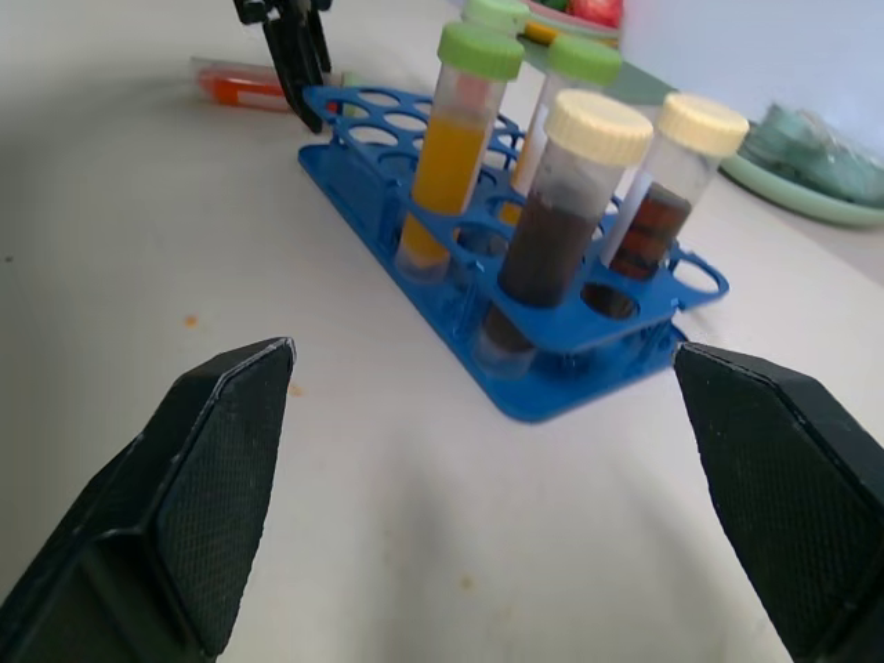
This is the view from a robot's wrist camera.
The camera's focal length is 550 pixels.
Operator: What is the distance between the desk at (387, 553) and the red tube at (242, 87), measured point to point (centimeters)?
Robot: roughly 33.9 cm
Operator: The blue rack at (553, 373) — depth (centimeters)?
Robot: roughly 25.2 cm
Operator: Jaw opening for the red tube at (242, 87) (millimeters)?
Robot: roughly 30 mm
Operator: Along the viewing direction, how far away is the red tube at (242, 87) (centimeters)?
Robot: roughly 38.0 cm
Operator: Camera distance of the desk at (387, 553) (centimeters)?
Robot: roughly 17.3 cm
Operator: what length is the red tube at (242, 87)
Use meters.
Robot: roughly 0.057 m
